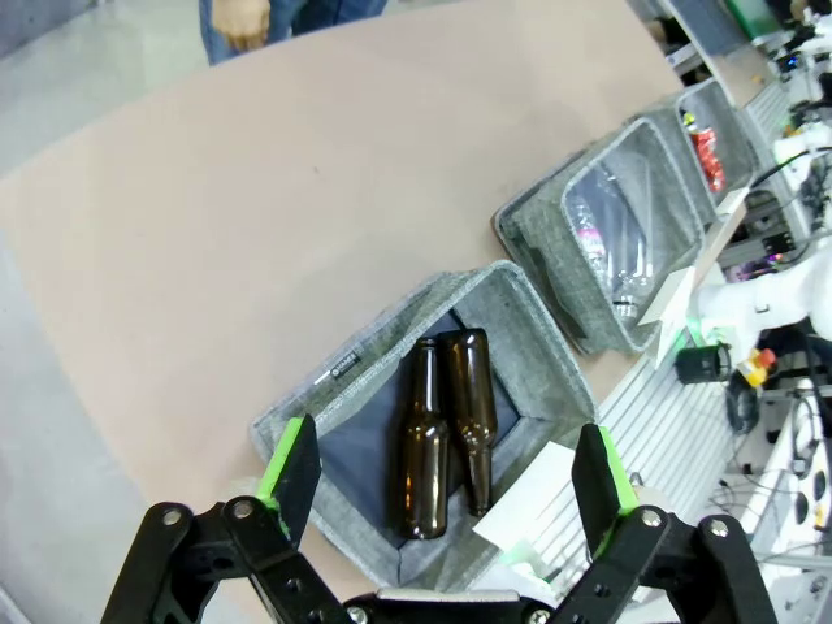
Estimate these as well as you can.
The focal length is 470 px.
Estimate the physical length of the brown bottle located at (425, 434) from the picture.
8.1 inches

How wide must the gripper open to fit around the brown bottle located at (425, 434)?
1.8 inches

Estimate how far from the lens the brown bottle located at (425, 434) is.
17.8 inches

